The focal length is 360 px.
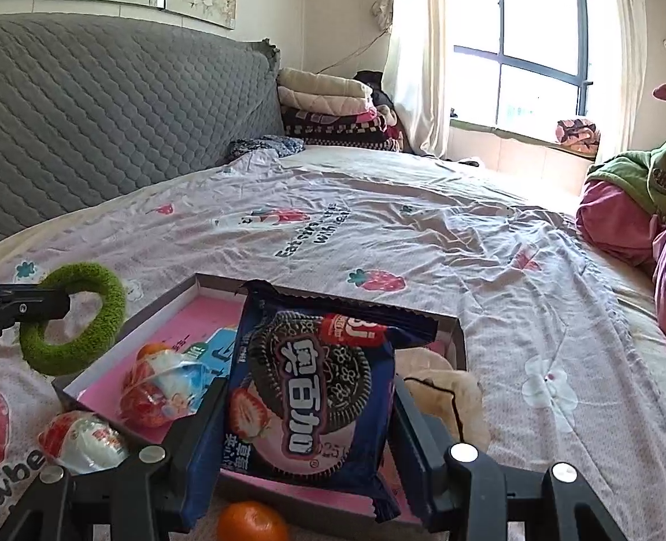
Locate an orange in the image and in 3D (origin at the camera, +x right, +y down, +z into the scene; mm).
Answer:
(254, 534), at (-38, 133, 140)

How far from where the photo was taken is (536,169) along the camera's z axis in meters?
2.465

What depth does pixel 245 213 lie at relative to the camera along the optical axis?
652mm

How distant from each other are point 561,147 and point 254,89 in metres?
2.337

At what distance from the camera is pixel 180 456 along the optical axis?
0.230 ft

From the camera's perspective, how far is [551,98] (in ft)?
8.738

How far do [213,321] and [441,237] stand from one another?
427 millimetres

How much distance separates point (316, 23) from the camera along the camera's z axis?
2.390 meters

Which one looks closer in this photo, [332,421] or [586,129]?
[332,421]

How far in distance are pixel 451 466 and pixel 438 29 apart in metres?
2.870

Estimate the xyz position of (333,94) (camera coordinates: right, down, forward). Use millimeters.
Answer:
(14, -967, 1781)

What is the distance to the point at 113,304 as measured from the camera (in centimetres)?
17.2

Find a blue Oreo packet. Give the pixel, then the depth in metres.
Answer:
[313,398], 0.096 metres

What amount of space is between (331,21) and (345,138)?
54.14 inches

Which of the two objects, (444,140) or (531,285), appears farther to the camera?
(444,140)

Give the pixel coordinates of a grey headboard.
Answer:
[53, 132]

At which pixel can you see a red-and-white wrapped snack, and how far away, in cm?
(163, 392), 20.9 cm

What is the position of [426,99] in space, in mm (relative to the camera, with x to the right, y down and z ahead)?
(707, -1272, 2352)

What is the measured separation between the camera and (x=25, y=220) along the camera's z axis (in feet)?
1.855

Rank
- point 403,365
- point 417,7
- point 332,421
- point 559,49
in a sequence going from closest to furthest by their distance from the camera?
point 332,421, point 403,365, point 417,7, point 559,49

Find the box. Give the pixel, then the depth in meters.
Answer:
(449, 346), 0.331 meters

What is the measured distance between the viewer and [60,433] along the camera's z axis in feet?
0.502
